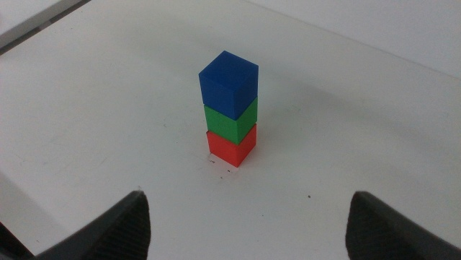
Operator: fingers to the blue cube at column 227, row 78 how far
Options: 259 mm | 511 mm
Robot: 259 mm
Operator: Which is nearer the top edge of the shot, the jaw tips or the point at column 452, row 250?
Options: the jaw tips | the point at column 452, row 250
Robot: the jaw tips
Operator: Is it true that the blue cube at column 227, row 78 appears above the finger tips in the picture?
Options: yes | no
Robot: yes
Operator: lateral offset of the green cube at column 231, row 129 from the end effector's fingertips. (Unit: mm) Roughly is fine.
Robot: 7 mm left
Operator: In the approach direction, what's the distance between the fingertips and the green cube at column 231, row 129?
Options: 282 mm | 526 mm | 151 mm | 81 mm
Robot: 282 mm
